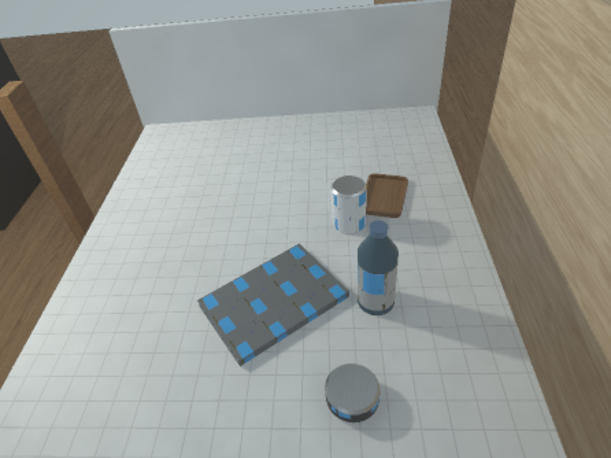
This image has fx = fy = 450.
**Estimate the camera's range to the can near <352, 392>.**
The z-distance from the camera to the can near <352, 392> is 70.0 cm.

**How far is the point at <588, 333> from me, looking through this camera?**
The point at <588, 333> appears at a camera distance of 92.0 cm.

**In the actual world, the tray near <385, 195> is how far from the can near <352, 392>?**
The estimated distance from the can near <352, 392> to the tray near <385, 195> is 52.4 cm.

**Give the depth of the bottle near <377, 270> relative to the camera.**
The camera is separated from the bottle near <377, 270> by 75.9 cm.

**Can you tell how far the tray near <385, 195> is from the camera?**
In camera coordinates, the tray near <385, 195> has a depth of 108.8 cm.

